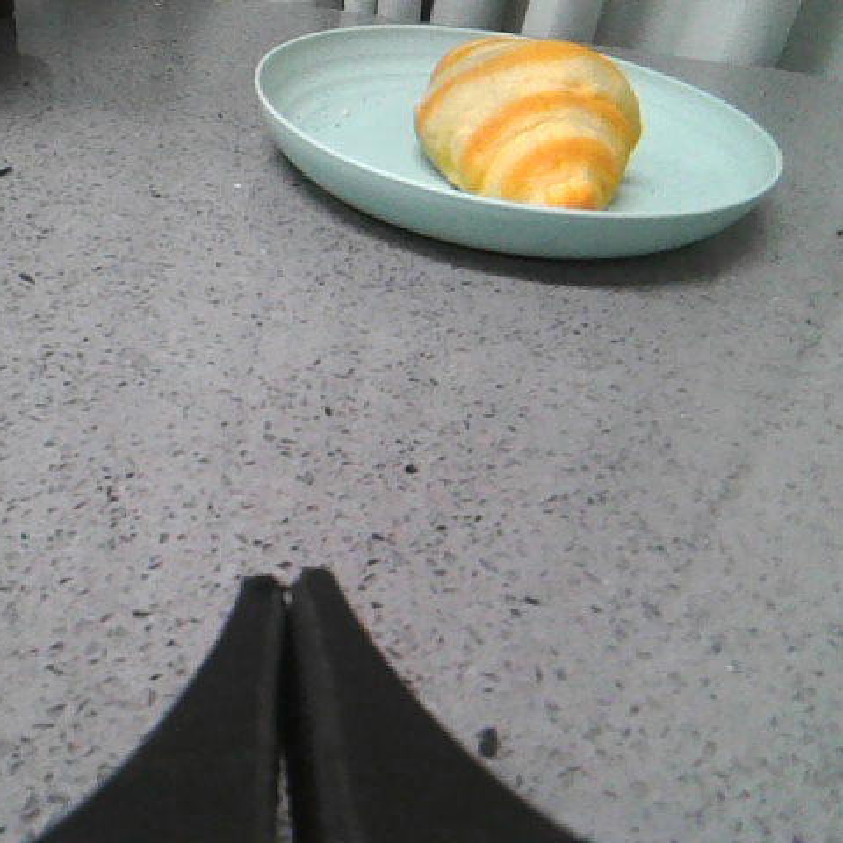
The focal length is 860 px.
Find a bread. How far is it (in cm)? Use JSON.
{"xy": [531, 122], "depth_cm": 29.4}
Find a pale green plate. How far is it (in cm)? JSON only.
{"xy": [341, 132], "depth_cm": 36.4}
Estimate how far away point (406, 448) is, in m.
0.21
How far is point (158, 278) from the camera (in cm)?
26.2
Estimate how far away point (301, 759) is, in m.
0.09
